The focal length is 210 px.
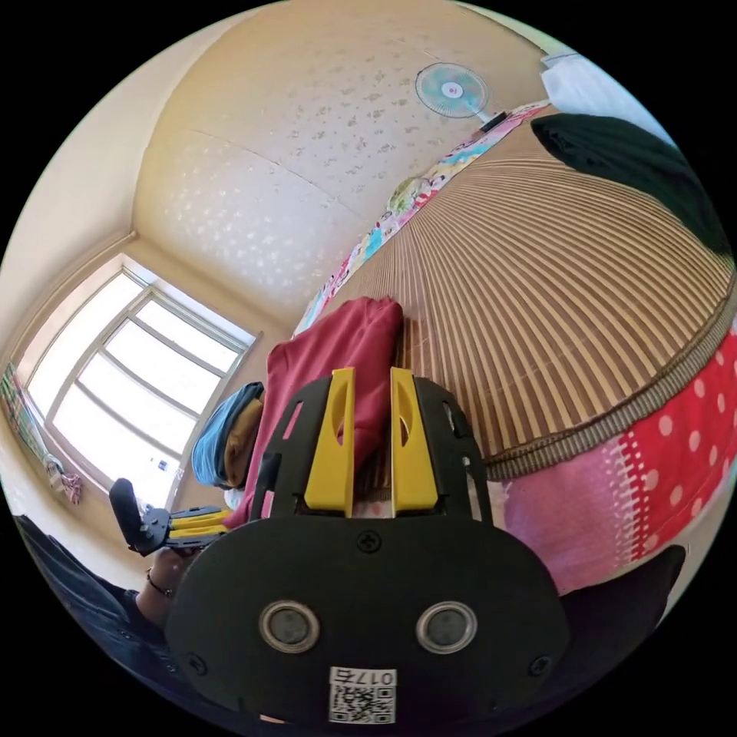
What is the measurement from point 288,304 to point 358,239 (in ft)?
4.268

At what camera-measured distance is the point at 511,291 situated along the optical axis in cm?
20.9

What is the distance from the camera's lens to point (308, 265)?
2.243 m

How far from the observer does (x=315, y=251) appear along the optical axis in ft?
6.925

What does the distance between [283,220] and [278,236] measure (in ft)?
0.644

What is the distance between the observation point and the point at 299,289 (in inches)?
98.93

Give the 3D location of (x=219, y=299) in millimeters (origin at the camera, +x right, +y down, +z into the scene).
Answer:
(-2075, -1093, 2496)

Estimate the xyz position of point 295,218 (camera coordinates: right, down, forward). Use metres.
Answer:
(-0.755, -1.668, 1.820)

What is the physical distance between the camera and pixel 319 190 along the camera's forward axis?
5.209 feet

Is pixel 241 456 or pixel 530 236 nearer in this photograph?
pixel 530 236

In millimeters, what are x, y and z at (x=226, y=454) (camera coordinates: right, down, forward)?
(-504, 275, 646)

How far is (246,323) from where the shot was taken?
2.646 meters

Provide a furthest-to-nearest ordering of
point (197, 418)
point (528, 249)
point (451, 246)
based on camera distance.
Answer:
point (197, 418)
point (451, 246)
point (528, 249)

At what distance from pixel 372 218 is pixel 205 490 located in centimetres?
322.6

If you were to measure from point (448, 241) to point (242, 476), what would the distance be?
0.987 m

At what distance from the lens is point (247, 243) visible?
2.041 meters

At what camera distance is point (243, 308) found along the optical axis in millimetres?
2677

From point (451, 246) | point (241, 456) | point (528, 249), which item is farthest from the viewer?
point (241, 456)

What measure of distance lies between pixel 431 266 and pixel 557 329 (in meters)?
0.354

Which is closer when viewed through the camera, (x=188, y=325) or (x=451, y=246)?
(x=451, y=246)

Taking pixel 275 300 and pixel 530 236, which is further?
pixel 275 300

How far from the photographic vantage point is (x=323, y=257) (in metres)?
2.160

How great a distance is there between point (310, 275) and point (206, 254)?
1.575 m
